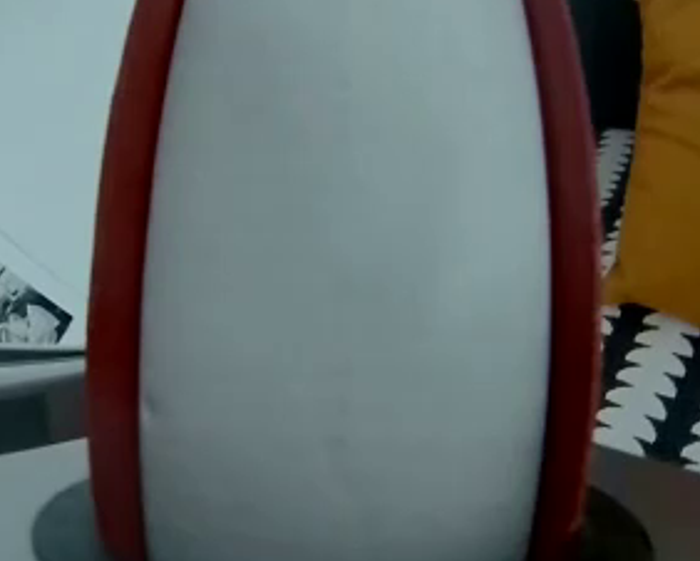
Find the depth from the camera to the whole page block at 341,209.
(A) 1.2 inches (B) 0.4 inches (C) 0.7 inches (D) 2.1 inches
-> (D) 2.1 inches
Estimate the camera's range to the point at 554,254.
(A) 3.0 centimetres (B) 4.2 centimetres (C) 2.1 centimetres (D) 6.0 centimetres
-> (D) 6.0 centimetres
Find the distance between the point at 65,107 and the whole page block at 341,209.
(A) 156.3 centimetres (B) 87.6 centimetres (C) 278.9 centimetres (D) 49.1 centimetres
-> (A) 156.3 centimetres
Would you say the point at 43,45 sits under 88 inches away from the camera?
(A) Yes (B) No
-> (A) Yes
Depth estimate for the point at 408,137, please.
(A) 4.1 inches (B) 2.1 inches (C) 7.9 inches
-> (B) 2.1 inches
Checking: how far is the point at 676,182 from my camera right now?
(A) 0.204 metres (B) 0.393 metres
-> (A) 0.204 metres
